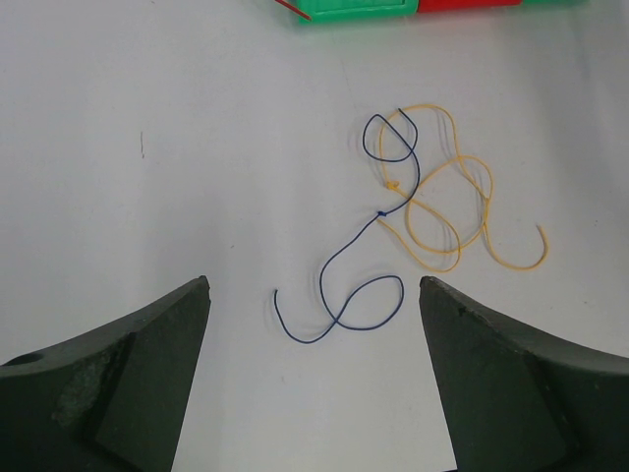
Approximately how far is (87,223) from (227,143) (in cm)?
14.0

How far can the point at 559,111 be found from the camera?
16.42 inches

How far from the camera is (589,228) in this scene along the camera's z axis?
40.1 cm

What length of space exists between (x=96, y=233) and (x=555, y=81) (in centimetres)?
49.5

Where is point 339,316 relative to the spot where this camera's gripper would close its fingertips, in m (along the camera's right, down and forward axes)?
(0.022, 0.052, 0.200)

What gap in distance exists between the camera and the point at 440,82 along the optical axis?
0.401 meters

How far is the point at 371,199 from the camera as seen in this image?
0.371 m

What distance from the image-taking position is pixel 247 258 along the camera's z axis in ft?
1.133

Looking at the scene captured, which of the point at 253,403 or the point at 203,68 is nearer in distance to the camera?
the point at 253,403

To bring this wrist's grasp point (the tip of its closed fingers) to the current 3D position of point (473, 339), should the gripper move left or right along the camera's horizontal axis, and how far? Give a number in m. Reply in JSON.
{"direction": "right", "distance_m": 0.042}

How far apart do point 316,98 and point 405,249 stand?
0.561 ft

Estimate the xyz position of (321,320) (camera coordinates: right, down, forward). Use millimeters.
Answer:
(4, 73, 347)

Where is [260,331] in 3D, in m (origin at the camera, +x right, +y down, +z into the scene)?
(-0.050, 0.082, 0.338)

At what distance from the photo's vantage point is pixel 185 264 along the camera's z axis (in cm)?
33.6

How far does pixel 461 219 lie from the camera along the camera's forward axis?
0.381 metres

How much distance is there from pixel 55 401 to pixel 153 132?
0.331 meters

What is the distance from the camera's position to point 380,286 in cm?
35.9

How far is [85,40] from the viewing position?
0.353 metres

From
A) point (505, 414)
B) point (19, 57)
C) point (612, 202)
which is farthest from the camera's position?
point (612, 202)

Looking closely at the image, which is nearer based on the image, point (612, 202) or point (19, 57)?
point (19, 57)

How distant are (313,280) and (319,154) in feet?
0.396

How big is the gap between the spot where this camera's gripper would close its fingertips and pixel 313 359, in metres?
0.211

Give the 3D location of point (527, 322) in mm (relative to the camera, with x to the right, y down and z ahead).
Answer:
(207, 82, 376)

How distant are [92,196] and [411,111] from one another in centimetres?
31.2

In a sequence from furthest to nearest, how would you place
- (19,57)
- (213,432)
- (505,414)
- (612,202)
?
(612,202) → (19,57) → (213,432) → (505,414)

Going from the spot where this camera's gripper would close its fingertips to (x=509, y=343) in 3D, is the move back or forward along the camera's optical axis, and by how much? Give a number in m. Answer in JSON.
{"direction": "back", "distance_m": 0.066}

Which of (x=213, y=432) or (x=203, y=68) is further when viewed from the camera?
(x=203, y=68)
